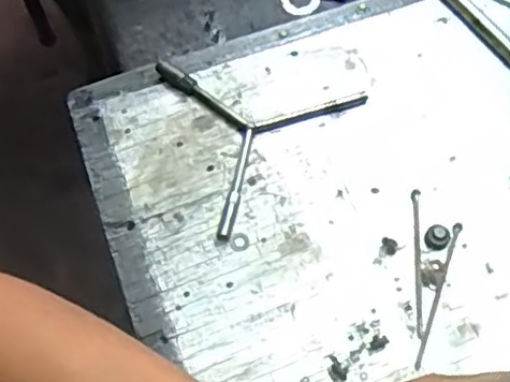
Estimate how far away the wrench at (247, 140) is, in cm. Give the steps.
Edge pixels: (181, 93), (365, 93)
Actual size across the line of sight ≈ 19.1 cm
Apparent size = 365 − 181 = 184 px
Focal length ≈ 680 px
Distance from the camera = focal length × actual size / apparent size = 680 × 19.1 / 184 = 70.6 cm
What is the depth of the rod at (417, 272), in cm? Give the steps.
Edge pixels: (415, 189), (418, 338)
Actual size across the line of sight ≈ 14.2 cm
Apparent size = √((418 − 415)² + (338 − 189)²) = 149 px
Distance from the camera = focal length × actual size / apparent size = 680 × 14.2 / 149 = 64.8 cm
